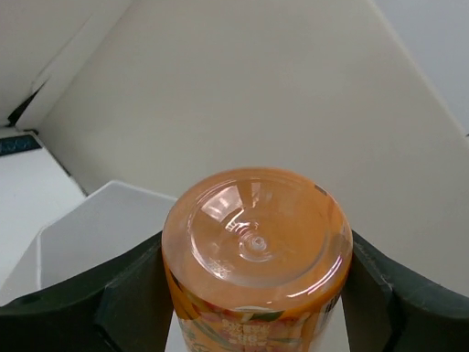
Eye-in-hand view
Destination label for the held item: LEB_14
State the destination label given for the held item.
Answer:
The destination label is LEB_14.
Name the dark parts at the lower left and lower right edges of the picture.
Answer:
They are the fingers of the gripper.
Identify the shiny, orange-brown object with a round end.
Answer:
It looks like a bottle seen end-on.
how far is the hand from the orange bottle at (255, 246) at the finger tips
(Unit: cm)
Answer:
~3.7 centimeters
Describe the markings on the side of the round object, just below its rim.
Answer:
Green, leaf-like markings
